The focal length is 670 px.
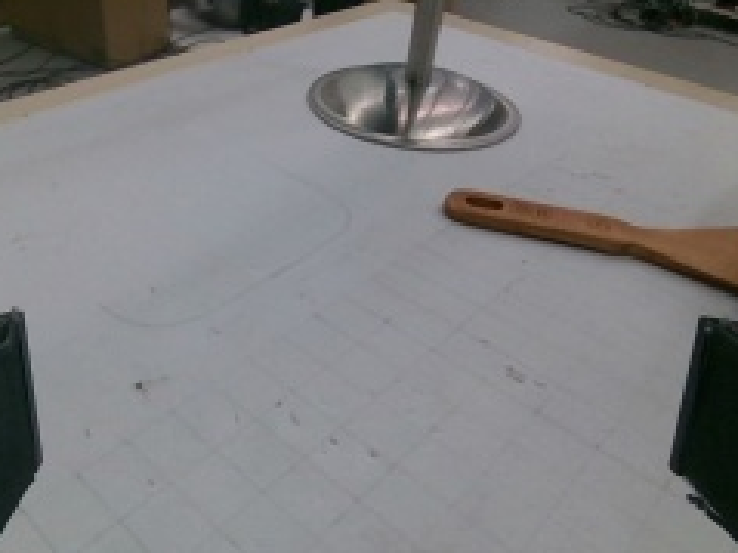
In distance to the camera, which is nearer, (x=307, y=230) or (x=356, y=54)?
(x=307, y=230)

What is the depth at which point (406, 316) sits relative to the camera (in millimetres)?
300

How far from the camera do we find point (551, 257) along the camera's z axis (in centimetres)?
35.3

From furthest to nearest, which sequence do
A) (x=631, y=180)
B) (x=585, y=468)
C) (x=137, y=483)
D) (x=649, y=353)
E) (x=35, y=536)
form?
(x=631, y=180) > (x=649, y=353) > (x=585, y=468) > (x=137, y=483) > (x=35, y=536)

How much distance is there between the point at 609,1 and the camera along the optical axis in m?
3.454

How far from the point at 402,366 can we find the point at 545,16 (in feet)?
10.440

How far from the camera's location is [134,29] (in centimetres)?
220.9

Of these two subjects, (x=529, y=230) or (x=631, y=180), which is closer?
(x=529, y=230)

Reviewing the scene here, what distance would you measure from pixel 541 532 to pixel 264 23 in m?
2.493

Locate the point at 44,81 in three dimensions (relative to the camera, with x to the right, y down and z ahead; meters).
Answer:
(-1.037, -0.624, 2.057)

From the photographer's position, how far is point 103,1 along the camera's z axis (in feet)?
6.794

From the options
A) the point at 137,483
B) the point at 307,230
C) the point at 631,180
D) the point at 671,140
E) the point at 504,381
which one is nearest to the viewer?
the point at 137,483

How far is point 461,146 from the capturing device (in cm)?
44.0

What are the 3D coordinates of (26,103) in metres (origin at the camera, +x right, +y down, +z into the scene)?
(-0.231, -0.117, 0.432)

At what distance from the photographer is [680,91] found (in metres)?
0.585

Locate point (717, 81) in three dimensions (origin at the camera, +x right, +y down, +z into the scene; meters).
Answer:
(1.279, -0.718, 2.679)

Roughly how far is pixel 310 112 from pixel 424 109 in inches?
3.08

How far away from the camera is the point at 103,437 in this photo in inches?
8.87

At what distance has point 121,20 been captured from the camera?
215.6 centimetres

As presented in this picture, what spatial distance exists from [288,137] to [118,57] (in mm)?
2040

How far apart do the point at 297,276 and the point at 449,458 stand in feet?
0.383

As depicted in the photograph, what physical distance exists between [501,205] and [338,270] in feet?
0.350
